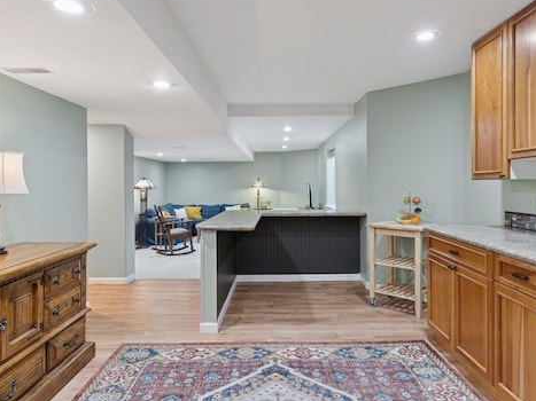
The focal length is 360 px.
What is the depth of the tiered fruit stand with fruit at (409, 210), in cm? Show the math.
Opposite edges: (409, 193), (409, 224)
Actual size: about 32.4 cm
Size in the image = 224 - 193 = 31 px
Depth = focal length * actual size / size in the image = 360 * 32.4 / 31 = 376.3 cm
